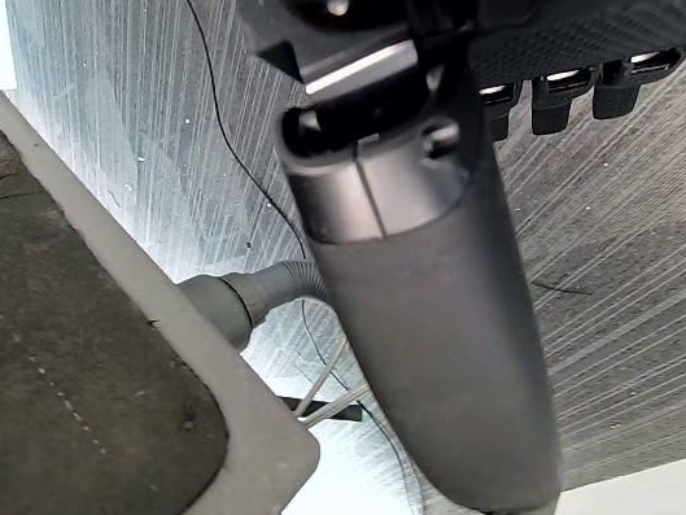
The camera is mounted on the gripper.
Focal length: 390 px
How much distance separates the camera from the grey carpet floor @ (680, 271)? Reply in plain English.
I'd estimate 46.2 centimeters.
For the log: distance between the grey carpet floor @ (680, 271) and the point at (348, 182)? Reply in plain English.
Best guess: 59.6 centimeters.
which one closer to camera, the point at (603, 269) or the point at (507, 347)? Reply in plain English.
Should be the point at (507, 347).
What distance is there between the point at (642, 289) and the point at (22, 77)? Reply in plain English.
Roughly 144.3 centimeters.
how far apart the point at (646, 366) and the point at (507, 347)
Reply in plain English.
Around 64.7 centimeters.
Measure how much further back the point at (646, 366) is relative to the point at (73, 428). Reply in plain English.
The point at (646, 366) is farther by 38.3 centimeters.
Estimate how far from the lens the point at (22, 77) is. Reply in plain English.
I'd say 107.4 centimeters.
